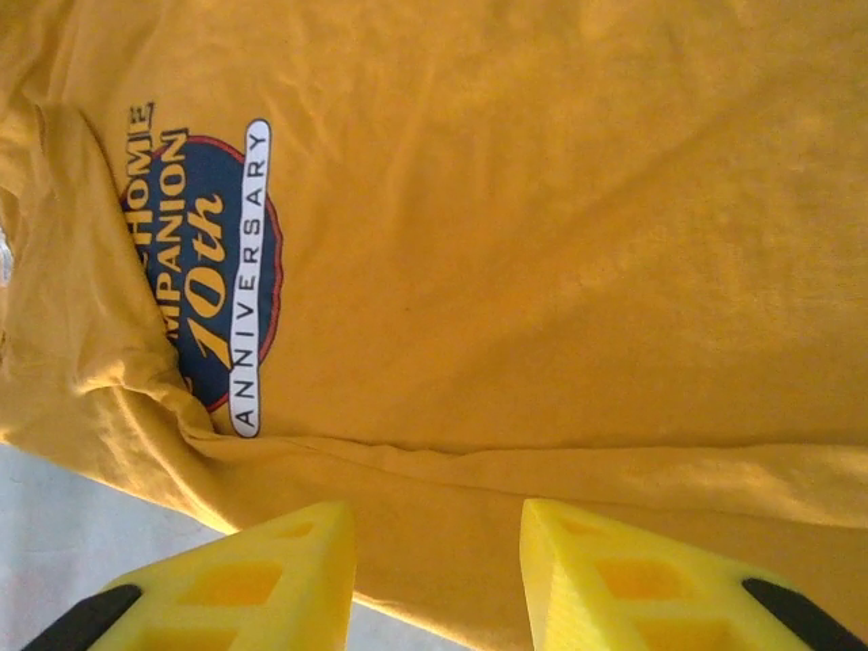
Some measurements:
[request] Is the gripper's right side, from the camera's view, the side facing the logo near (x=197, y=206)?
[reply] No.
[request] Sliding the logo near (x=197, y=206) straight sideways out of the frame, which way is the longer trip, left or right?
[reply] Right.
